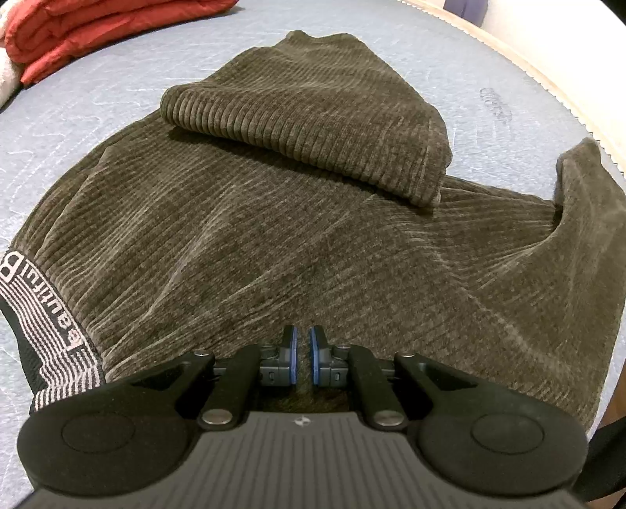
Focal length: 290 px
(1) How far does the camera sit from the blue-grey mattress at column 98, row 102?
Solution: 28.6 cm.
(2) What's the depth of the spot at pixel column 480, row 384 in this frame?
Solution: 6.9 cm.
(3) What distance is there between the spot at pixel column 226, row 388 and the spot at pixel column 468, row 409?
Solution: 6.4 cm.
(4) Could you estimate how far the spot at pixel column 457, row 320 is from the camera?
Solution: 15.8 cm.
(5) Give me the depth of the spot at pixel column 440, row 448.
Solution: 4.7 cm.
(6) Does the camera see the spot at pixel column 320, row 69 from a shorter distance than the spot at pixel column 468, row 409? Reply YES or NO.
Solution: NO.
(7) Work out how far the spot at pixel column 281, row 118 is from the camera's viewpoint.
Solution: 19.2 cm.
(8) How far is the spot at pixel column 226, row 388 from me, looking through this camera?
Solution: 7.3 cm.
